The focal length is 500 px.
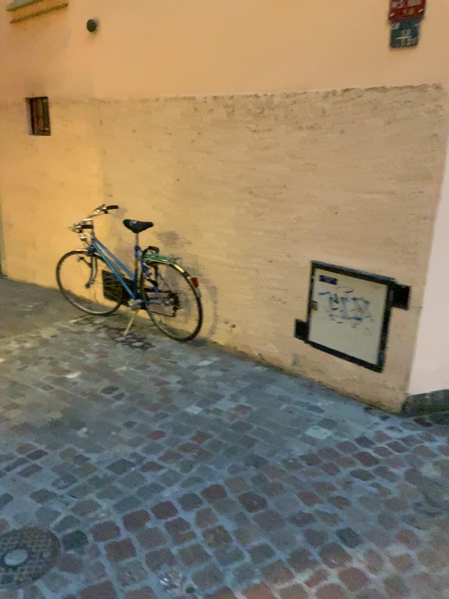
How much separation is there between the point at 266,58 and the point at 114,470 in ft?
7.90

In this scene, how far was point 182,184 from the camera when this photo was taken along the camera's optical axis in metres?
3.75

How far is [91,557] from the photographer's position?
1712mm

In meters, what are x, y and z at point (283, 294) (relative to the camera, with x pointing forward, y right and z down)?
(3.23, 0.38, 0.01)

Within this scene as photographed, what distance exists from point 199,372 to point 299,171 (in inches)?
56.2

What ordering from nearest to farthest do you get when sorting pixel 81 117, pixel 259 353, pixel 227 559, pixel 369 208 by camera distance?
pixel 227 559, pixel 369 208, pixel 259 353, pixel 81 117

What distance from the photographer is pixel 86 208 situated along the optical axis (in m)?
4.82

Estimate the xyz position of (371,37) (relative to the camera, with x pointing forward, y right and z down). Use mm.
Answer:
(2457, 730, -1257)

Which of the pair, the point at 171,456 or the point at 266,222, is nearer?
the point at 171,456

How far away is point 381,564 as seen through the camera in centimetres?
173

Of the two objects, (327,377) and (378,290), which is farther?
(327,377)

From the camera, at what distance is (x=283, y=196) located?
3.06 m

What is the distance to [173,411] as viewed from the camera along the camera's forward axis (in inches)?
109

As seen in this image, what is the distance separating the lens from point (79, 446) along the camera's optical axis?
240 centimetres

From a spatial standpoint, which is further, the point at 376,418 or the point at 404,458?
the point at 376,418

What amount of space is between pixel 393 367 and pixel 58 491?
178 cm

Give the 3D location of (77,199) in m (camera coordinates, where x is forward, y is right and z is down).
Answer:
(4.89, -1.43, -0.92)

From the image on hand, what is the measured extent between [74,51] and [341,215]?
315cm

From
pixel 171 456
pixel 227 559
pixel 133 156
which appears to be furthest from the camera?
pixel 133 156

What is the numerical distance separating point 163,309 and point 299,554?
2697 millimetres

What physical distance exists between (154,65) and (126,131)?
0.62m

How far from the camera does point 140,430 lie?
2.56 metres

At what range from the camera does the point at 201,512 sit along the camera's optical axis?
1952 millimetres
